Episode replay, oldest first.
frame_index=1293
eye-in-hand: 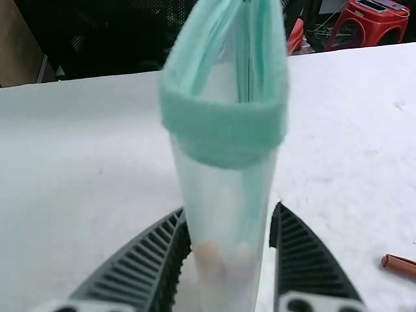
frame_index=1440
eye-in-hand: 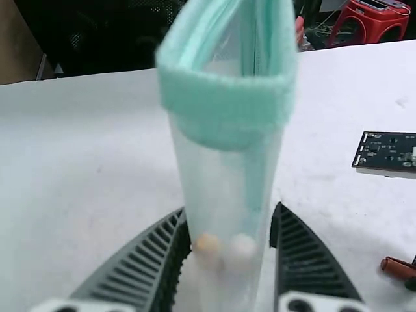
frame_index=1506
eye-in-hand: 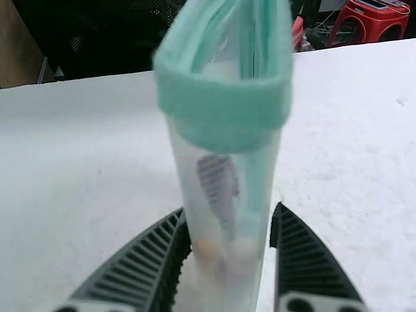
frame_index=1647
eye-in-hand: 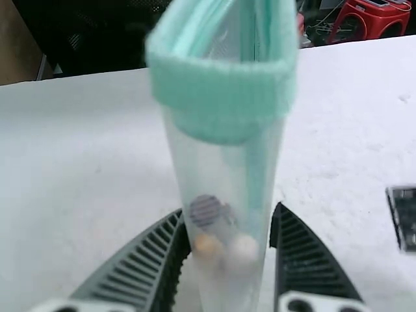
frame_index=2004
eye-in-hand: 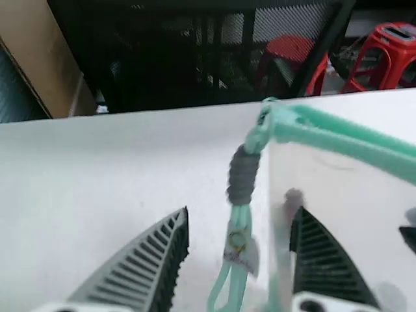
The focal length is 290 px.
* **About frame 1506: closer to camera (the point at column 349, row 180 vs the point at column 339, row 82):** the point at column 349, row 180
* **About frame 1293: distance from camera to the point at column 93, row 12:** 55.9 centimetres
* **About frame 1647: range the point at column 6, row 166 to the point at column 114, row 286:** 33.8 centimetres
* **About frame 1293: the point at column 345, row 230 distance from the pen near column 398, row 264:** 5.1 centimetres
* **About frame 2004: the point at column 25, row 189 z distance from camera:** 40.2 centimetres
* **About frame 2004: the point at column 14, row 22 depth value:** 109.7 centimetres
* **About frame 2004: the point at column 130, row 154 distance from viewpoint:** 44.8 centimetres
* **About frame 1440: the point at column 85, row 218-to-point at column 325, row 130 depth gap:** 9.1 centimetres
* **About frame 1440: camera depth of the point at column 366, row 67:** 50.3 centimetres
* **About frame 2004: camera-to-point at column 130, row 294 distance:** 8.3 centimetres
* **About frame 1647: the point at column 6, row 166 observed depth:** 34.7 centimetres
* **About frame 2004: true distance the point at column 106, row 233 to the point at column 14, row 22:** 112.9 centimetres
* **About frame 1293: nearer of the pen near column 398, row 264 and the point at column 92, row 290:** the point at column 92, row 290
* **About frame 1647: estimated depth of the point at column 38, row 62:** 150.6 centimetres
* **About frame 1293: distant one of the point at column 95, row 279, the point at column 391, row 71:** the point at column 391, row 71
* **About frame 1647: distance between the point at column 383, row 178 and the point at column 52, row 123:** 41.6 centimetres
